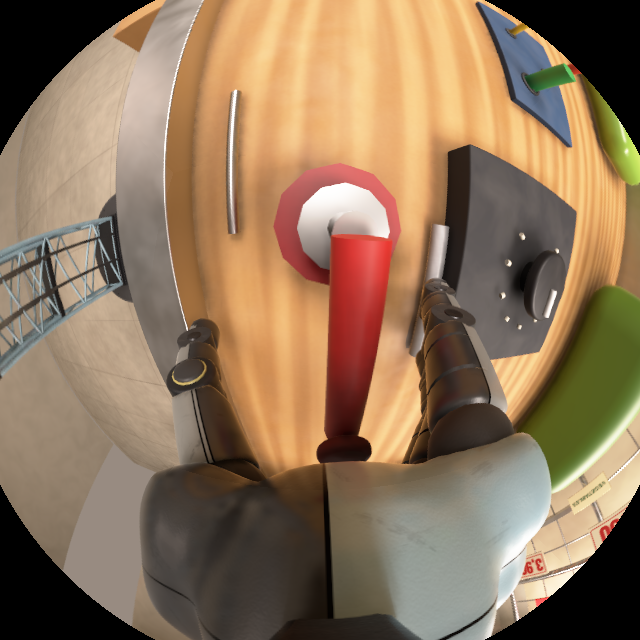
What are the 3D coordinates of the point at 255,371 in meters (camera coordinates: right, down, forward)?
(-0.072, 0.057, 0.229)

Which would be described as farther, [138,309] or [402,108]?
[138,309]

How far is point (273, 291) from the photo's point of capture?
18.7 cm

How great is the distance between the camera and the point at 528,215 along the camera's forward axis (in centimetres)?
11.5

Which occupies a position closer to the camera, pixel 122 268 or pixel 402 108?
pixel 402 108

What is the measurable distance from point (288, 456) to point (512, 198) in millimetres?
456

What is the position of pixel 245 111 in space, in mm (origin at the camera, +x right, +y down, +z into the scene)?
(-61, -170, 111)

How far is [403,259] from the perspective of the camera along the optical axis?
0.175 meters

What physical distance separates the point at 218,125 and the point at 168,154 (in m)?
0.053

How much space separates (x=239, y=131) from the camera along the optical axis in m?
0.120

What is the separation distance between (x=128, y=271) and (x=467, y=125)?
333 mm

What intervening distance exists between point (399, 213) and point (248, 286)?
0.144 m

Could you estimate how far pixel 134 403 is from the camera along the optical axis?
1.598 metres

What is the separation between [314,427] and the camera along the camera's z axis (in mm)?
279

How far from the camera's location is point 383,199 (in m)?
0.109

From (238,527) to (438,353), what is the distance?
75mm

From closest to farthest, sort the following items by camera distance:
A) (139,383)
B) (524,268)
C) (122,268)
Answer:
(524,268)
(122,268)
(139,383)

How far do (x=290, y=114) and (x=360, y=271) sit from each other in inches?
6.50

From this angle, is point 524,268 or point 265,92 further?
point 524,268

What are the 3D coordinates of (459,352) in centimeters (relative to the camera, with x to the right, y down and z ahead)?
(4.6, 1.1, 6.1)

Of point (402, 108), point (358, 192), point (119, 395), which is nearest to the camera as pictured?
point (358, 192)

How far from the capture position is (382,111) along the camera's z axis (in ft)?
0.371

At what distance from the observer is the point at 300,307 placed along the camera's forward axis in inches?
7.65
